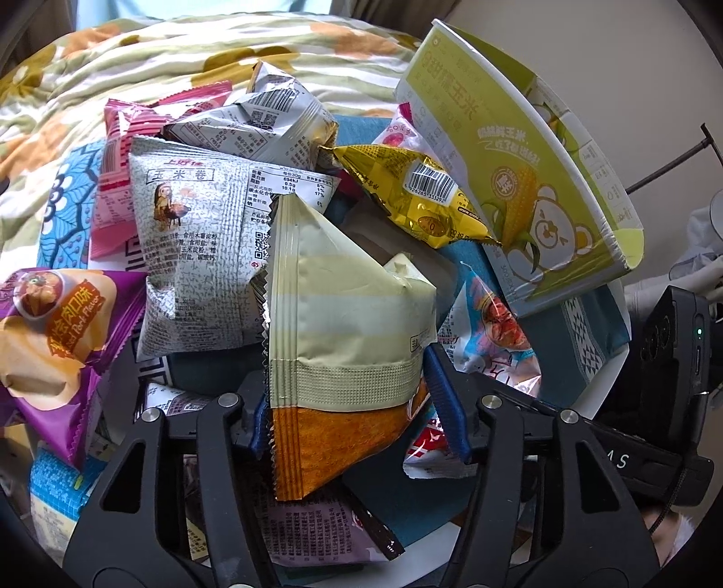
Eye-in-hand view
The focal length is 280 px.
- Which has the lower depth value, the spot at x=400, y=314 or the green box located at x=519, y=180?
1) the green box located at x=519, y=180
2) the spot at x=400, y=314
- 2
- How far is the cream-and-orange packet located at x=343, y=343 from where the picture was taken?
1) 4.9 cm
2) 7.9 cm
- 2
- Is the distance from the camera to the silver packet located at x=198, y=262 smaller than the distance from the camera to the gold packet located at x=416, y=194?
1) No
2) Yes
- 2
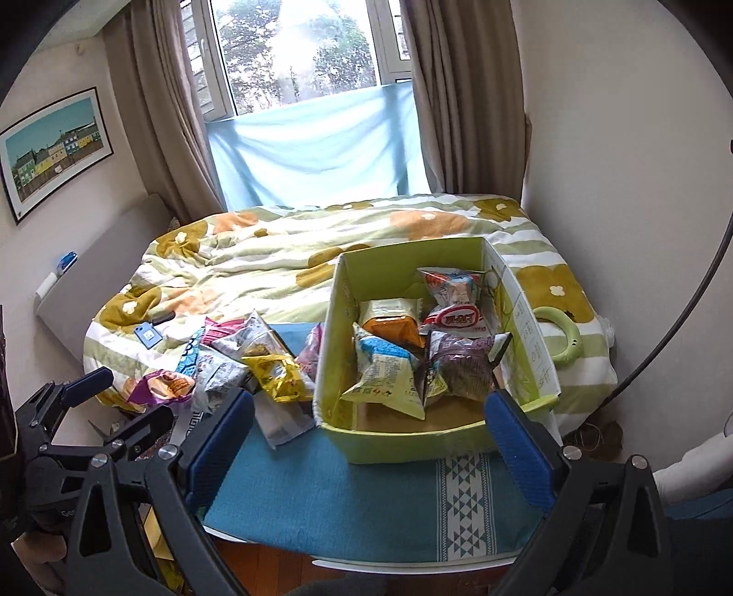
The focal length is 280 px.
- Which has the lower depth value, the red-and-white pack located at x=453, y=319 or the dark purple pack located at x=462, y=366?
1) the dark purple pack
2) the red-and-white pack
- 1
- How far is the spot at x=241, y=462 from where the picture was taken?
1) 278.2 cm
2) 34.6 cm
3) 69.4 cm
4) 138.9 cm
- 2
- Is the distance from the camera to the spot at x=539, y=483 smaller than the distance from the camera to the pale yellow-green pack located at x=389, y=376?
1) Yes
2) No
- 1
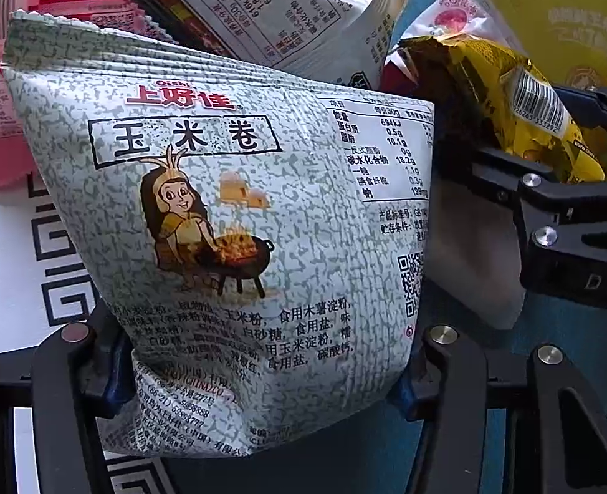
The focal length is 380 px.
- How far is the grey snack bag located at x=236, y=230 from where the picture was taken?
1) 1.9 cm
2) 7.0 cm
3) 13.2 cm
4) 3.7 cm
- 2
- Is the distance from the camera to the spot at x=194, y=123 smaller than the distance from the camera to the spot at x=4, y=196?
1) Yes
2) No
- 1
